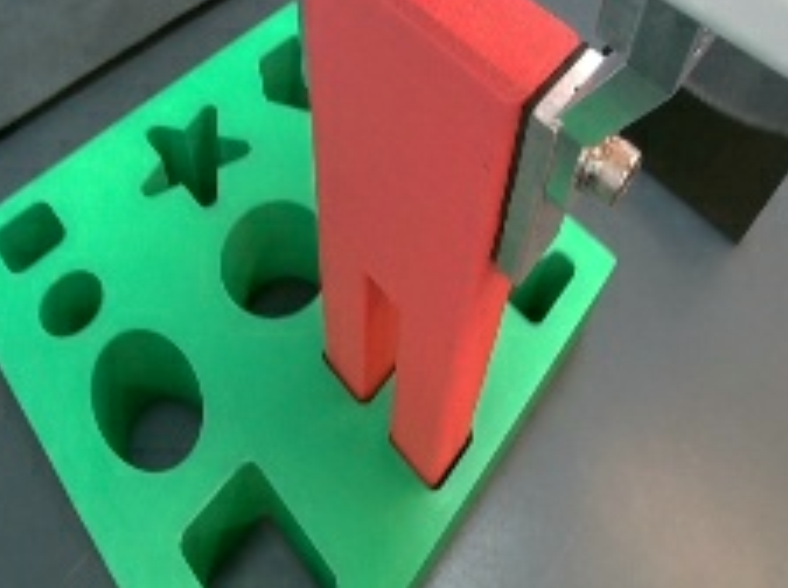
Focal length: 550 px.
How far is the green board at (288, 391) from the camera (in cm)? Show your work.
Physical size ≈ 23.9 cm
Endpoints: (23, 189), (457, 521)
Size in the image = √((457 - 23)² + (521 - 189)²) = 546 px
Depth = focal length × physical size / size in the image = 550 × 23.9 / 546 = 24.1 cm
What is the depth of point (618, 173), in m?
0.11
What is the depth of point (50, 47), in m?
0.36
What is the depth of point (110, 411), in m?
0.24
